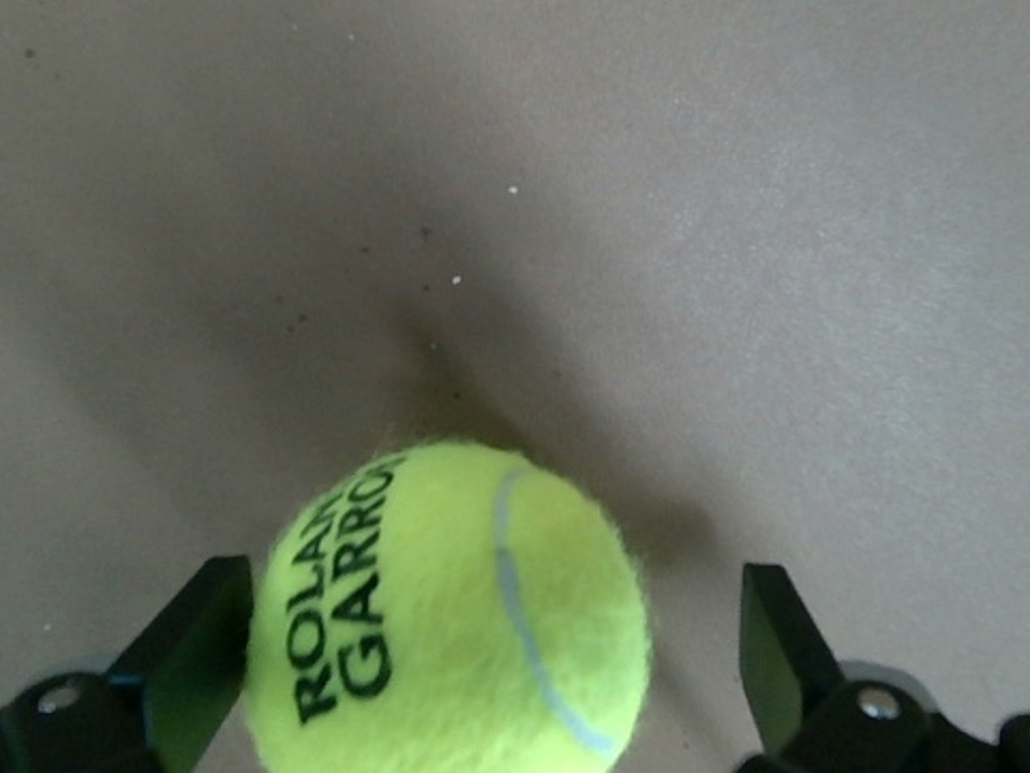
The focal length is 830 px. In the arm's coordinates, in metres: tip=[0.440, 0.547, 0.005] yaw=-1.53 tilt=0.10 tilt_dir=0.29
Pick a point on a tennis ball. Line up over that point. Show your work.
Tennis ball: pixel (450, 617)
Where the gripper would land: (505, 583)
Offset right in the image ≈ -0.003 m
Offset up in the image ≈ 0.016 m, ignoring height (the point only appears below the landing spot because of the viewpoint)
Image right, in the arm's axes = (cos(yaw), sin(yaw)) = (cos(-1.53), sin(-1.53)) = (0.041, -0.999)
Image up, in the arm's axes = (-sin(yaw), cos(yaw)) = (0.999, 0.041)
Move = offset right × image right + offset up × image up = -0.003 × (0.041, -0.999) + 0.016 × (0.999, 0.041) = (0.016, 0.004) m
Goal = tip + move = (0.440, 0.547) + (0.016, 0.004) = (0.456, 0.551) m
Length of the move = √(0.016² + 0.004²) = 0.016 m
Lined up before the move (within 0.02 m)? 0.016 < 0.02, so yes
